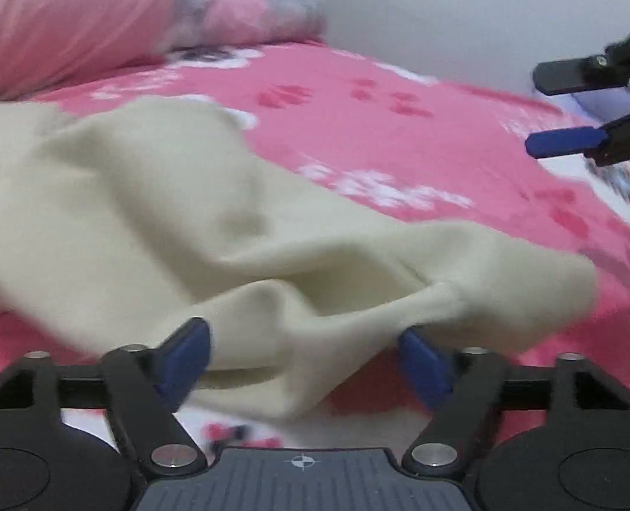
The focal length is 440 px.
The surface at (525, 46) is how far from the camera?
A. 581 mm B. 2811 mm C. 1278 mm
C
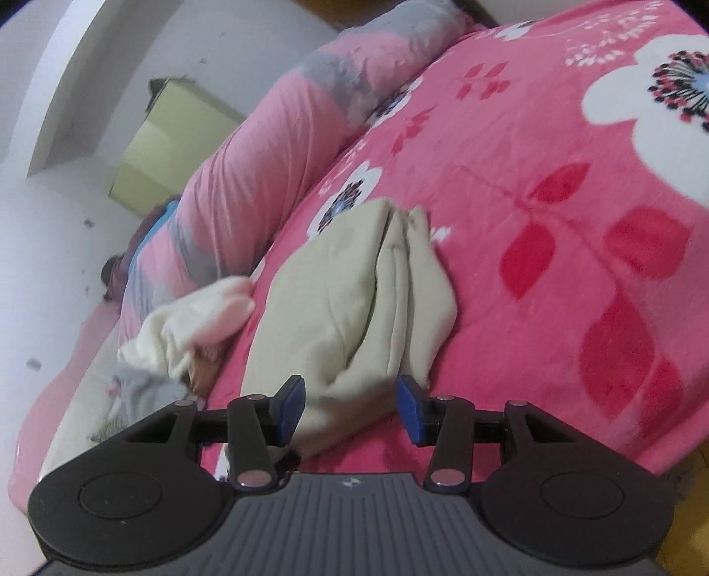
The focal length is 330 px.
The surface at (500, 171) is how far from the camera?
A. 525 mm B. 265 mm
B
